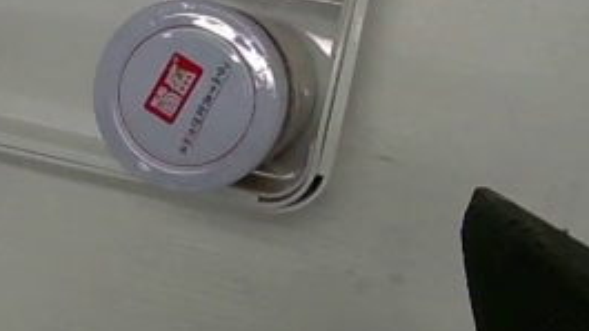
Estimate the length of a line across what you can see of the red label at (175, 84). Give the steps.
True size ≈ 2.0 cm
Edges: (157, 117), (189, 61)
Size in pixels = √((189 - 157)² + (117 - 61)²) = 64 px
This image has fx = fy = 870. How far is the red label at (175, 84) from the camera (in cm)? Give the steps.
Distance from the camera = focal length × true size / size in pixels = 870 × 2.0 / 64 = 27.2 cm
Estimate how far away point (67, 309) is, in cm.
39.7
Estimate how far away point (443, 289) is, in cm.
36.7
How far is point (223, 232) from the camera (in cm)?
38.1
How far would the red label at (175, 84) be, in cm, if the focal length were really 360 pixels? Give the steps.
Distance from the camera = focal length × true size / size in pixels = 360 × 2.0 / 64 = 11.2 cm
